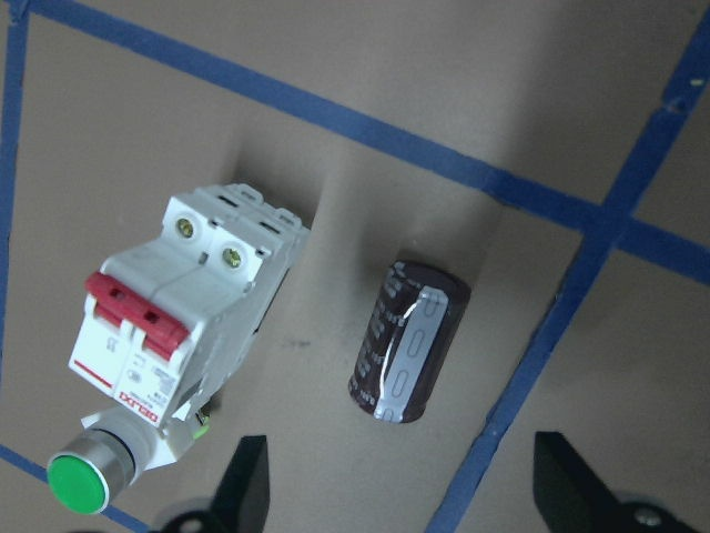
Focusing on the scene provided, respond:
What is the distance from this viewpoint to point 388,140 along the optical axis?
0.588 ft

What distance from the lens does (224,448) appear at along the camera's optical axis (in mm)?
240

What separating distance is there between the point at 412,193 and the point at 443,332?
0.05m

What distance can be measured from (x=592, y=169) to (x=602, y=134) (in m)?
0.01

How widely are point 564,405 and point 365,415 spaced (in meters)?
0.08

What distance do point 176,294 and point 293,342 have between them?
7.6 centimetres

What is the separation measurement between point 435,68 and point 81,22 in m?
0.14

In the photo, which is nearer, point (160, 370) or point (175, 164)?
point (160, 370)

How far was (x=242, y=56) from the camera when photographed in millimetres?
184

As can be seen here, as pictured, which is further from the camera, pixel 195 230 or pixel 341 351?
pixel 341 351

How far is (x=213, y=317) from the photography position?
0.480 ft

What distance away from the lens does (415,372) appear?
0.559ft

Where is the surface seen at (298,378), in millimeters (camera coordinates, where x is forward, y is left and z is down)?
(218, 26, 48)

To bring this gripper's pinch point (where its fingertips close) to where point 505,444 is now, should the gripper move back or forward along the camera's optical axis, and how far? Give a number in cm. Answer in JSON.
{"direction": "forward", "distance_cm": 4.1}

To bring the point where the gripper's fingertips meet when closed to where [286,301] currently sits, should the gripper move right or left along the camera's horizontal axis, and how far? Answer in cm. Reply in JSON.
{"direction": "left", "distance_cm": 4.2}

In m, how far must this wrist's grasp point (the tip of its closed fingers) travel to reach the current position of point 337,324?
0.06

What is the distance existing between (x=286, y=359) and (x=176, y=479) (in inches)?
3.82

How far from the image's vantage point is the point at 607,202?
16.6cm

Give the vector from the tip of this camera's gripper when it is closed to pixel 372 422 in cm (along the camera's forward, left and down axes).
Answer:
(5.4, 0.7, 0.7)

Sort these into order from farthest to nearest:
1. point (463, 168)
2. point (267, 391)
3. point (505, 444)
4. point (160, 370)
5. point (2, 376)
1. point (2, 376)
2. point (267, 391)
3. point (505, 444)
4. point (463, 168)
5. point (160, 370)

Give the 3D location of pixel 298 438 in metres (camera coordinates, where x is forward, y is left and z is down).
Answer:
(0.227, 0.027, 0.076)

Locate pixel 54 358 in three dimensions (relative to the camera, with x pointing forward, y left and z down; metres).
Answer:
(0.252, 0.150, 0.046)

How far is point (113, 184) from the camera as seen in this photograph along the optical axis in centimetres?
21.4

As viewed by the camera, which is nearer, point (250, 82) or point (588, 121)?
point (588, 121)

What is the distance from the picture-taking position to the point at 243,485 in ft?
0.40

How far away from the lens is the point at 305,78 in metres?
0.18

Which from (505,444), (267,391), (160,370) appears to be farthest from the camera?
(267,391)
